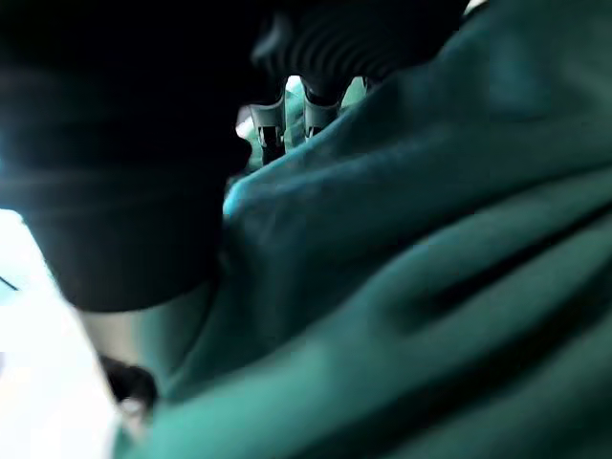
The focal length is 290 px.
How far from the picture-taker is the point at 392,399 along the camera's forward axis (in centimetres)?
7.1

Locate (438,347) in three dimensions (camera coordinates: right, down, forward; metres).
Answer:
(0.035, 0.027, 0.073)

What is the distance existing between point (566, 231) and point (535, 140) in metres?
0.028

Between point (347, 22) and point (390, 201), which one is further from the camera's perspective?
point (390, 201)

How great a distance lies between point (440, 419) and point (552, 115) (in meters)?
0.092

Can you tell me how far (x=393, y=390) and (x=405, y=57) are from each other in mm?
81

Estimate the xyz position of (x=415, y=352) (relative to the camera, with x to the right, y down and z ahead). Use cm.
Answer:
(3.0, 2.8, 7.3)

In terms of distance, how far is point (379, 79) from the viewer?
79mm

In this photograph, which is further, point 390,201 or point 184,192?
point 390,201

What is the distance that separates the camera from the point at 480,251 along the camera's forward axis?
0.080 m

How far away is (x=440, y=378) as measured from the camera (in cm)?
7.2

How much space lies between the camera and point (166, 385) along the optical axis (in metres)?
0.086

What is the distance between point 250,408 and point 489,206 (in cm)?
8.9

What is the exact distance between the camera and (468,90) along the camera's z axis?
0.297ft

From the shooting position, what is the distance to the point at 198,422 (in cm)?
7.7

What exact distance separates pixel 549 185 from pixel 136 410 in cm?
14.0

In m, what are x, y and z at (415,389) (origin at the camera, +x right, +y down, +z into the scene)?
(0.029, 0.037, 0.071)

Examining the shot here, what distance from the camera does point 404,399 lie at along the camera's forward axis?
71mm

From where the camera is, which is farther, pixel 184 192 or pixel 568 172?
pixel 568 172

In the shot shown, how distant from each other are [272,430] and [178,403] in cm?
2.9

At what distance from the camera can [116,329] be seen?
0.282ft
